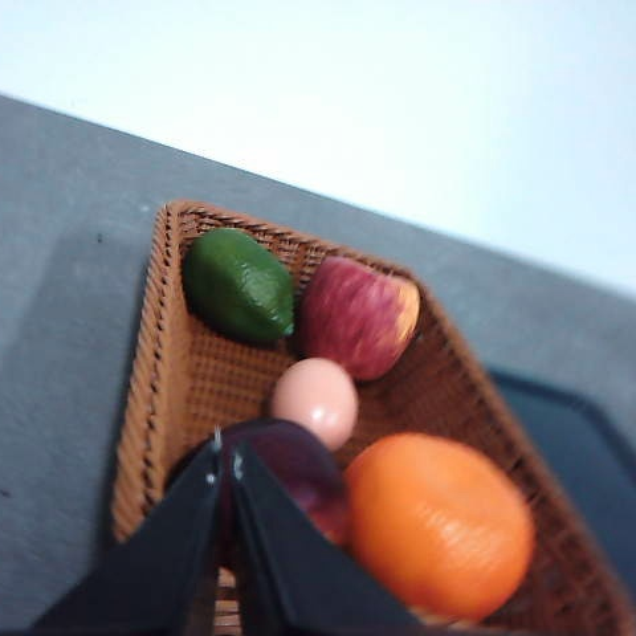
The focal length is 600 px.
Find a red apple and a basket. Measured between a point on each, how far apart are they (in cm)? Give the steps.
Red apple: pixel (357, 310), depth: about 34.7 cm
Basket: pixel (198, 380), depth: about 33.5 cm
Offset across the image: about 9.9 cm
Depth offset = 34.7 - 33.5 = 1.2 cm
Total distance = sqrt(offset across the image^2 + depth offset^2) = sqrt(9.9^2 + 1.2^2) = 10.0 cm
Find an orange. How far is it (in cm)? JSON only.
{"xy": [443, 522], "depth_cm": 22.1}
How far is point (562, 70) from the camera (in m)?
0.692
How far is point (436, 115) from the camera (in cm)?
71.4
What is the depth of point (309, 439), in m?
0.232
